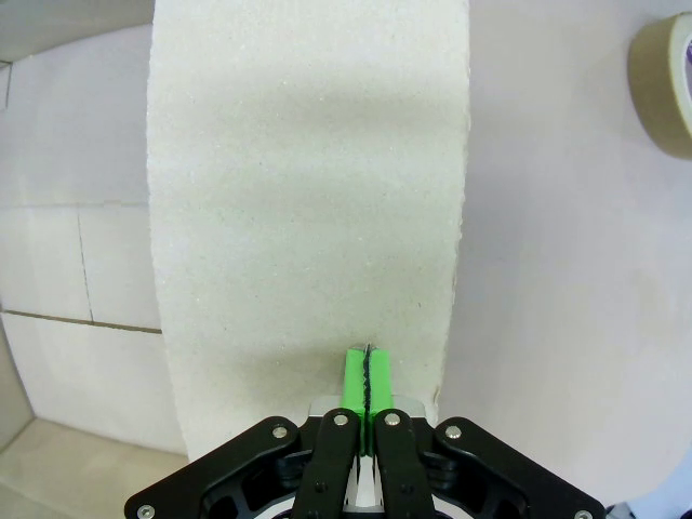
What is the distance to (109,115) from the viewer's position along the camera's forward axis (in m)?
0.222

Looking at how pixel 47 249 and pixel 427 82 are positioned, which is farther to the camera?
pixel 47 249

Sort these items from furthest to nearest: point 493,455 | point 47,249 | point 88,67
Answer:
point 47,249 → point 88,67 → point 493,455

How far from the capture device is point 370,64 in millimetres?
117

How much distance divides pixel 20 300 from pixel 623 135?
0.508 m

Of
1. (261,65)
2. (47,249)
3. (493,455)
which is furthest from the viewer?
(47,249)

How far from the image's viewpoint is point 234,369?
14.8cm

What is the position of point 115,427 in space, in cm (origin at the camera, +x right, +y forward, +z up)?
(-21.2, 29.4, -14.4)

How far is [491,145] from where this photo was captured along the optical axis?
22.6 centimetres

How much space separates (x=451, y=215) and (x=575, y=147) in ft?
0.536

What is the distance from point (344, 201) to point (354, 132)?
2.3 cm

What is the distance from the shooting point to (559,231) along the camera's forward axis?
0.788 feet

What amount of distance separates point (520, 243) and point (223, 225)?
0.635 feet

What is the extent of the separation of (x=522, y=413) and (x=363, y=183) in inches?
9.84

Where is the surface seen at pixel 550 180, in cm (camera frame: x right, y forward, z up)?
(13.5, 23.1, 5.9)

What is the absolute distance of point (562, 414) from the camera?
0.281 meters

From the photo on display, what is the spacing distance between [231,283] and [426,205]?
0.244 feet

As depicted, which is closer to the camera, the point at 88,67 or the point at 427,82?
the point at 427,82

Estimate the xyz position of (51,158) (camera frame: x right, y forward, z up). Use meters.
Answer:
(-0.226, 0.229, 0.085)

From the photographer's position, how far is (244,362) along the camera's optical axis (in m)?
0.147

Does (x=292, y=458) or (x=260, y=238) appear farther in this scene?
(x=260, y=238)

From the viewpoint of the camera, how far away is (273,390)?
150mm

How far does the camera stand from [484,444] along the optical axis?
89 mm
